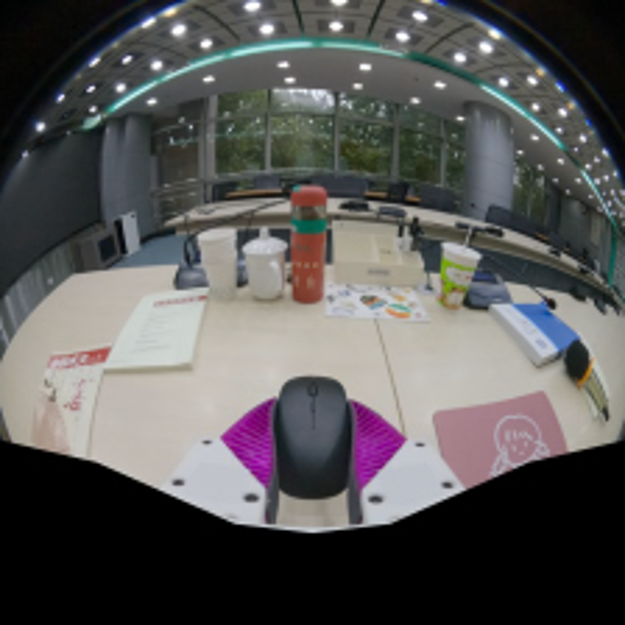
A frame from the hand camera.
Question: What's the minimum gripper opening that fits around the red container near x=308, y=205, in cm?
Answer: About 6.2 cm.

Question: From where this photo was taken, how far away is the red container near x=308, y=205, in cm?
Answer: About 39.8 cm.

